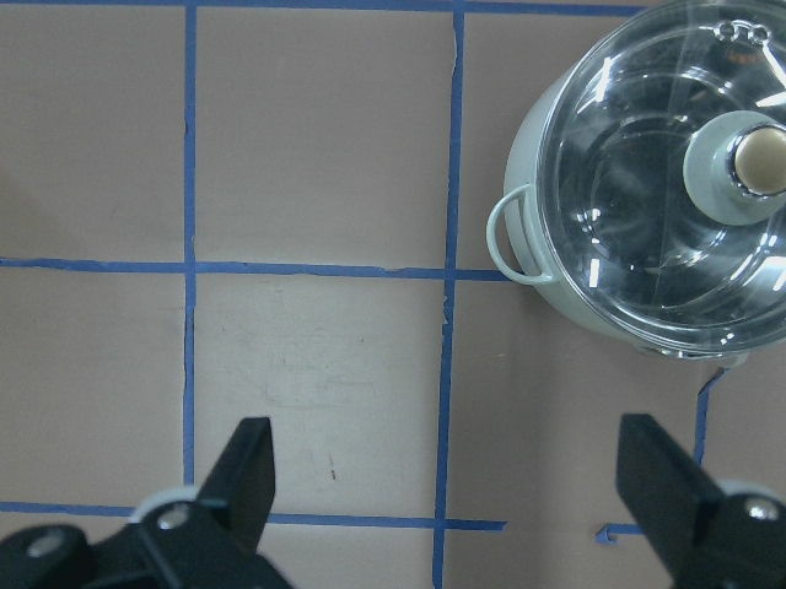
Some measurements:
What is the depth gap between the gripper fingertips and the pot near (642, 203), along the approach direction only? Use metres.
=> 0.300
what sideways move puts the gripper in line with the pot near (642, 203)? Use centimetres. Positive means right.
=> 16.5
